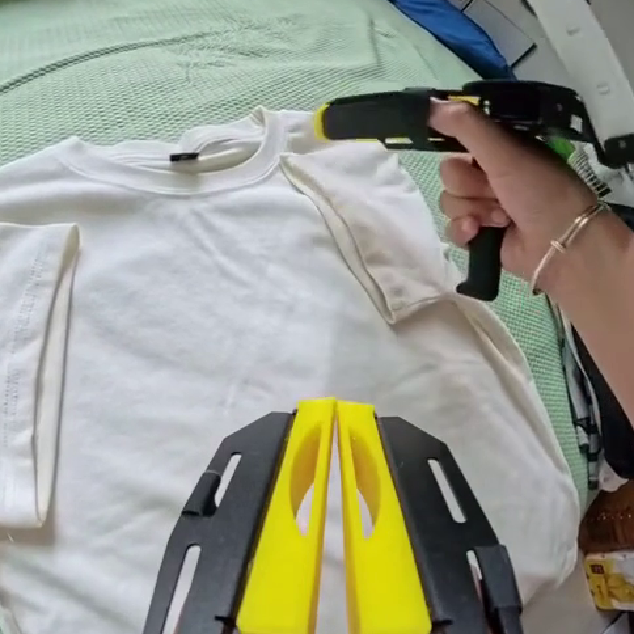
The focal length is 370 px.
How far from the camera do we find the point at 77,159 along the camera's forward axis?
29.1 centimetres

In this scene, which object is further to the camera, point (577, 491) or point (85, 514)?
point (577, 491)

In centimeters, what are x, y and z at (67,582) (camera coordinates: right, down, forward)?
(-16.0, 14.7, 15.3)

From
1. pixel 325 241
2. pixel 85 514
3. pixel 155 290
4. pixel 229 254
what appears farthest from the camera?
pixel 325 241

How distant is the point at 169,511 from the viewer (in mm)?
202

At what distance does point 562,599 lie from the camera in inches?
36.34

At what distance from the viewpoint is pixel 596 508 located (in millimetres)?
1025

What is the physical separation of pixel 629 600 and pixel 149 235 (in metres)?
1.944

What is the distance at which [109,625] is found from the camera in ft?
0.492

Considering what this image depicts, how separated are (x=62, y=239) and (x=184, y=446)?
0.606 ft

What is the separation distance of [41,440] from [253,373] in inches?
6.14

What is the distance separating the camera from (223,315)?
280 mm

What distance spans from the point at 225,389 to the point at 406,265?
230mm

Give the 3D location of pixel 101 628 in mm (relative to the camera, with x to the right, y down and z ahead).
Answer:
(-142, 178, 147)

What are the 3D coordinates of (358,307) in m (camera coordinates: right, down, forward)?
(0.037, -0.009, 0.332)

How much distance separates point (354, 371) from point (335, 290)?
0.076 meters

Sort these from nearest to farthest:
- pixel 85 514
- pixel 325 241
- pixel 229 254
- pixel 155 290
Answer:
pixel 85 514, pixel 155 290, pixel 229 254, pixel 325 241

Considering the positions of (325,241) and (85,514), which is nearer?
(85,514)

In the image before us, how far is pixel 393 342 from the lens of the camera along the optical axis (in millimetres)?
329

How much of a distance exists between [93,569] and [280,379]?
0.186 metres

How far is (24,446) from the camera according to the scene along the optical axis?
7.22 inches

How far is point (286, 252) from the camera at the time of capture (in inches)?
12.96
